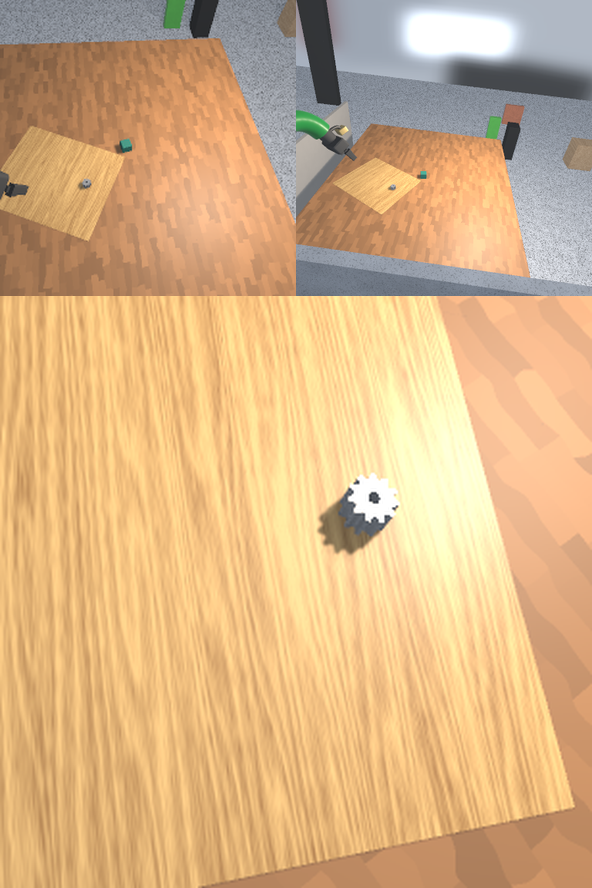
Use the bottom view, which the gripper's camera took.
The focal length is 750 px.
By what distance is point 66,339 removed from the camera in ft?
1.21

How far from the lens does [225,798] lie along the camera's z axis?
319 mm

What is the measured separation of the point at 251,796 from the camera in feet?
1.05

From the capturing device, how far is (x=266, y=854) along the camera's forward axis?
315mm

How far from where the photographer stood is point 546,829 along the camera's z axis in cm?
34.6

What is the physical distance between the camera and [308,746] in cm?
33.3

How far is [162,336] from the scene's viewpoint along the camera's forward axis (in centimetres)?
38.3

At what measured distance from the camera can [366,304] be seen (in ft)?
1.38

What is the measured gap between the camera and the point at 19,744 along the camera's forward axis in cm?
30.8
